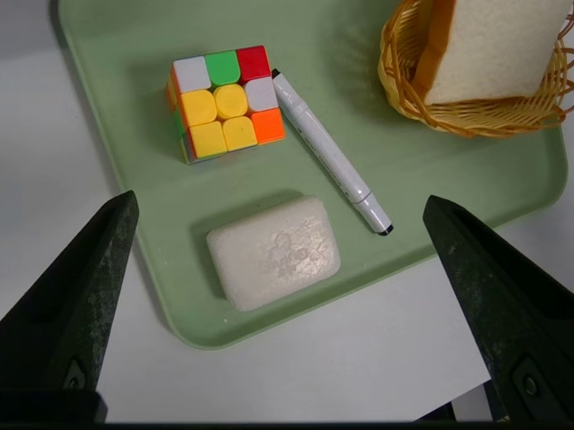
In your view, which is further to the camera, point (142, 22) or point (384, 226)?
point (384, 226)

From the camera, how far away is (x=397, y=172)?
327 millimetres

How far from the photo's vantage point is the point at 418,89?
294 mm

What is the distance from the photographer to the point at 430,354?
35.2 cm

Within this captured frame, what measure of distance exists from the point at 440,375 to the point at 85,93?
1.209 ft

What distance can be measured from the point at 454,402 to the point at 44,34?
0.46 m

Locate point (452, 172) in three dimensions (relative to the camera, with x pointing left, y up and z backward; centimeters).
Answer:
(-14.2, 3.7, -34.7)

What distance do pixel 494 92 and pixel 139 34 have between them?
265 mm

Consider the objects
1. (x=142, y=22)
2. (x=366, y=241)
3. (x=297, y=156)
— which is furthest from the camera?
(x=366, y=241)

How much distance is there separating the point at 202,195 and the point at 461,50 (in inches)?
8.10

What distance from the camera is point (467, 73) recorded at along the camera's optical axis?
0.29 m

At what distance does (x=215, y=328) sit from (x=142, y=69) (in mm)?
189

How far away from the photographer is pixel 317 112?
0.980 ft

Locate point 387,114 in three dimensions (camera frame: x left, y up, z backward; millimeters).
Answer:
(-80, 81, -321)

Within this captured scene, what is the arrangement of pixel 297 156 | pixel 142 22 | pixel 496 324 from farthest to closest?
pixel 297 156 → pixel 142 22 → pixel 496 324

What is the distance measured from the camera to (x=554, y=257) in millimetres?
398

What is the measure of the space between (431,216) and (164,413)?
0.24m

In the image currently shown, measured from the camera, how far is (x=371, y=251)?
322 mm

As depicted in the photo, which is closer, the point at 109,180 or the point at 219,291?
the point at 109,180

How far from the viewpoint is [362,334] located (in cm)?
32.6

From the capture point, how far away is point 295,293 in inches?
11.80

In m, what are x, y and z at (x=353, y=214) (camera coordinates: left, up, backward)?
(-0.052, 0.000, -0.314)

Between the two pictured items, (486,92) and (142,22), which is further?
(486,92)
